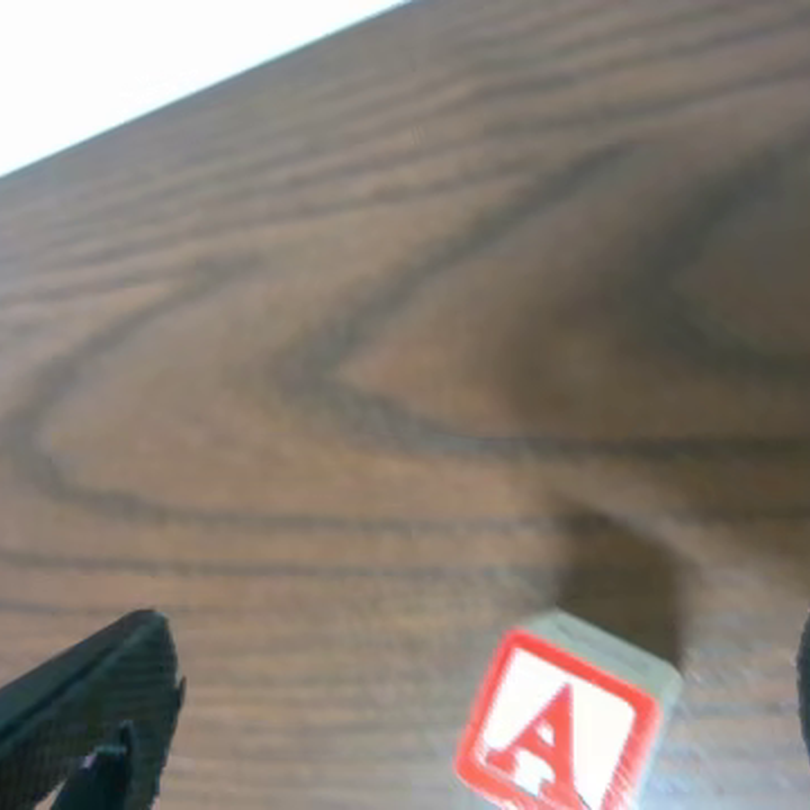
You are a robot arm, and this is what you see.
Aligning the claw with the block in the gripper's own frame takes 2 cm right and 3 cm down.
